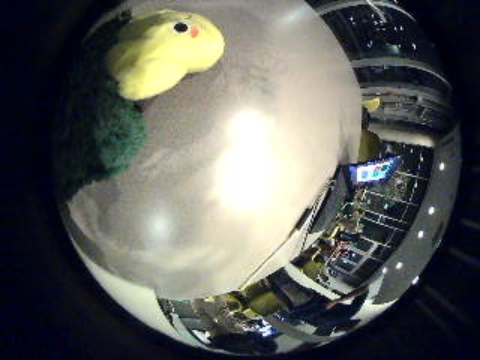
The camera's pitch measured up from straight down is 35°.
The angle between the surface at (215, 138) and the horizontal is 0°.
